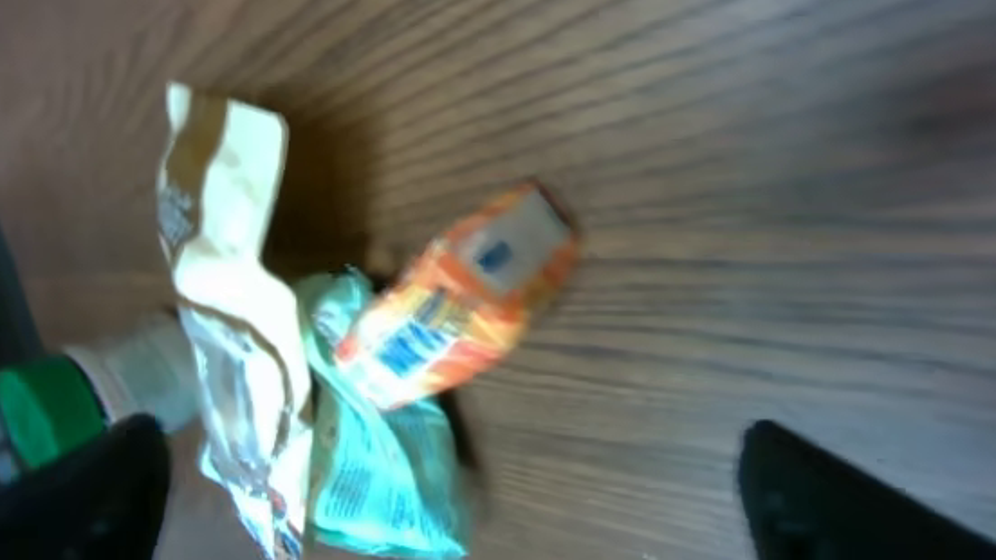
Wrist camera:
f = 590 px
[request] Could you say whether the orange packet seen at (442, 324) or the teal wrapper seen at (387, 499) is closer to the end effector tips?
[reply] orange packet
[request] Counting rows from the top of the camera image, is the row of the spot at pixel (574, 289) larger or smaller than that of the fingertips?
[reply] smaller
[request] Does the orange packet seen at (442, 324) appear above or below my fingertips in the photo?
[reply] above
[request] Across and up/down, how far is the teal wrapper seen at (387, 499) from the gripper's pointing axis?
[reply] 3.1 cm to the left, 11.0 cm down
